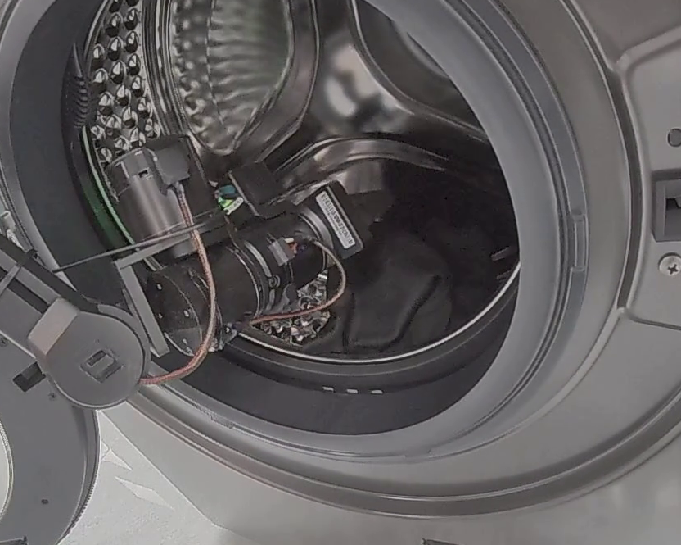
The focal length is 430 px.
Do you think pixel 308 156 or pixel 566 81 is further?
pixel 308 156

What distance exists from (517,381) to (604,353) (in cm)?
3.9

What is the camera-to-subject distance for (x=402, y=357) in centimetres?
31.2

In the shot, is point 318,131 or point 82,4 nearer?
point 82,4

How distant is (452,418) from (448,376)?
0.156 feet

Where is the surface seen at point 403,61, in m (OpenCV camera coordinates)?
(0.065, -0.192, 0.385)

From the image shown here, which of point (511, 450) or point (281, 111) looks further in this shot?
point (281, 111)

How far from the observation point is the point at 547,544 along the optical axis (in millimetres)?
238

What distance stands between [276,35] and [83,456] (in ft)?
1.542

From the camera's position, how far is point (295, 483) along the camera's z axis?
330mm

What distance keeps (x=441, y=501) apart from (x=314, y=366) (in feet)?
0.460

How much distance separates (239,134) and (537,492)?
17.19 inches

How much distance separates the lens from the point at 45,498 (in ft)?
1.029

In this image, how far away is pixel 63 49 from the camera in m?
0.184

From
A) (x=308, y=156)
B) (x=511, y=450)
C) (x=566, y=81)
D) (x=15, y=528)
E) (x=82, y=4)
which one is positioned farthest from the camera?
(x=308, y=156)

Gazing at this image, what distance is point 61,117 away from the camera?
0.227 metres

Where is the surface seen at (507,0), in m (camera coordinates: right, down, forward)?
(0.048, -0.072, 0.107)

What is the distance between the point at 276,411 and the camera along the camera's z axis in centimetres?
30.5

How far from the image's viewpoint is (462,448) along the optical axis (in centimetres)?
23.0

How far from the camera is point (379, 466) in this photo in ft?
0.925

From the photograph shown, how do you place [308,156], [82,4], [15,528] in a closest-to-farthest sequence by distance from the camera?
[82,4] → [15,528] → [308,156]

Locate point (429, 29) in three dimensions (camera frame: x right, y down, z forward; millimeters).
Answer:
(27, -67, 115)

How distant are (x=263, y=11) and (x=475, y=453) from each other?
0.423 m
